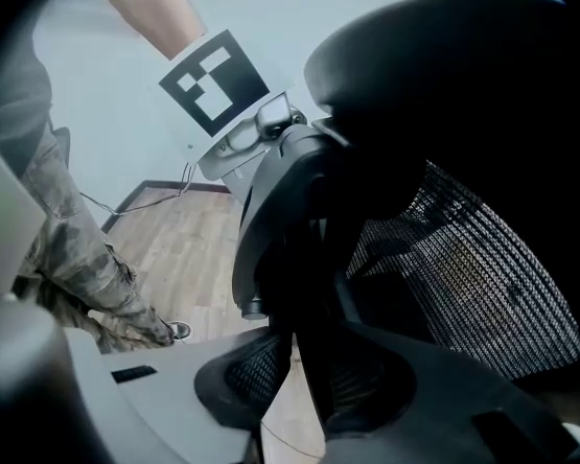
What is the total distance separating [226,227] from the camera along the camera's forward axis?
52.70 inches

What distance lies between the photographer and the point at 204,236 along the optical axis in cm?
121.2

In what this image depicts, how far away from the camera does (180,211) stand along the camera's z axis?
53.79 inches

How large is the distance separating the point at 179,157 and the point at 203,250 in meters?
1.143

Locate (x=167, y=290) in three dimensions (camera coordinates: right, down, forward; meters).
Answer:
(-0.794, 0.357, 0.848)

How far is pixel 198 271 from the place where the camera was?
989 millimetres

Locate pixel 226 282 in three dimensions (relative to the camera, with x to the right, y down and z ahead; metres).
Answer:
(-0.423, 0.327, 0.975)

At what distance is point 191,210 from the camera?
1.405 metres

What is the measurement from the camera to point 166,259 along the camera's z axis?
3.259ft

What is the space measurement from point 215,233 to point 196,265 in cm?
33.3

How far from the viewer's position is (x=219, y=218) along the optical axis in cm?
139.7

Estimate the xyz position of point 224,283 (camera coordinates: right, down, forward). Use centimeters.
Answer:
(-43.5, 33.2, 96.7)

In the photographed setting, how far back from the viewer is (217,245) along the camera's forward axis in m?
1.180

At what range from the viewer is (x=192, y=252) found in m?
1.085

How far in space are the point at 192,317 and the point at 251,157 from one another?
0.996 m
